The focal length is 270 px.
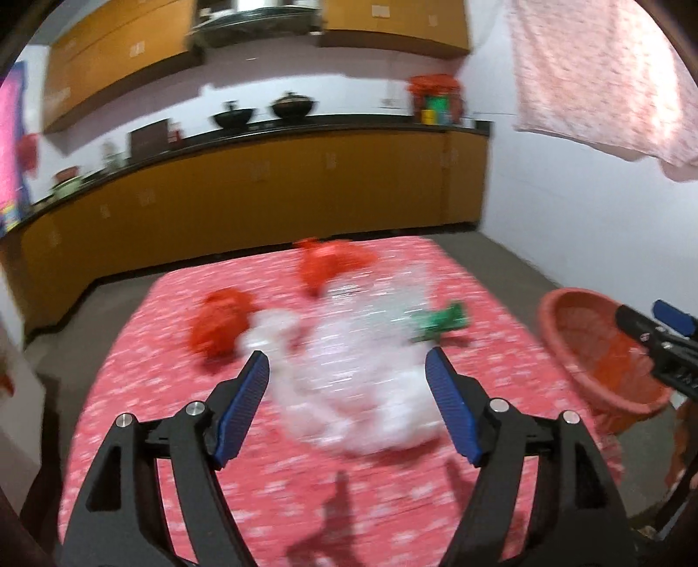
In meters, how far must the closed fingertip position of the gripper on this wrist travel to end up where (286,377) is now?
0.10

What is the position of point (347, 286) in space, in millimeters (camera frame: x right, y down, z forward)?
(-1, 4, 316)

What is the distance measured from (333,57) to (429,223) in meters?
1.49

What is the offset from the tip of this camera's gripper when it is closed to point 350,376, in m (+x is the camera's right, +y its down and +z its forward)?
(0.002, 0.035, 0.063)

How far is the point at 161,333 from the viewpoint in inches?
11.83

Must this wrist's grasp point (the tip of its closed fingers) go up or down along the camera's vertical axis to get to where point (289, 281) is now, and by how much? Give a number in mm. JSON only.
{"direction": "up", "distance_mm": 37}

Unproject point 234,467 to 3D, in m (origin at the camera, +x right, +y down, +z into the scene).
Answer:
(-0.090, 0.146, 0.161)

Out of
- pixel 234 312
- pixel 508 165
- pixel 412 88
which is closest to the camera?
pixel 234 312

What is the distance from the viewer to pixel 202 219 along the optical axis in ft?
4.72

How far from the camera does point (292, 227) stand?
1.61 meters

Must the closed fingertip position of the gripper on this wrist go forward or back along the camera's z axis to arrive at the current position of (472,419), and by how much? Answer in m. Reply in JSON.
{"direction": "back", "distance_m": 0.063}

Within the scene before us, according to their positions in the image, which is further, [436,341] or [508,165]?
[508,165]

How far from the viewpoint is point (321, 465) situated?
0.554 ft

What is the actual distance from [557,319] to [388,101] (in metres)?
2.06

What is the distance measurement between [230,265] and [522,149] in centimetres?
171.5

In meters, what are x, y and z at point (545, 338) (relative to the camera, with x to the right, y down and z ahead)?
(0.244, 0.069, 0.262)

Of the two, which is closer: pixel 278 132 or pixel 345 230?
pixel 278 132

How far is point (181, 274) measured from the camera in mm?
446

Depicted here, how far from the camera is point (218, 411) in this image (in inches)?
2.77

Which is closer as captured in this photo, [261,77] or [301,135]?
[301,135]

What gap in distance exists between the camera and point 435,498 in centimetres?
13.7

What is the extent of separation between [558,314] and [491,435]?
1.418 ft

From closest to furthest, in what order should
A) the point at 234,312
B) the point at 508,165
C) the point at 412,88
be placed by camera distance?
the point at 234,312
the point at 508,165
the point at 412,88

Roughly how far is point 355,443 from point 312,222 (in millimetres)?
1557

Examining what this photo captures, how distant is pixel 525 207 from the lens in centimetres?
138.1

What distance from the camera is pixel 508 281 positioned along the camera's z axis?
4.289ft

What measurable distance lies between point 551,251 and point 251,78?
7.631 feet
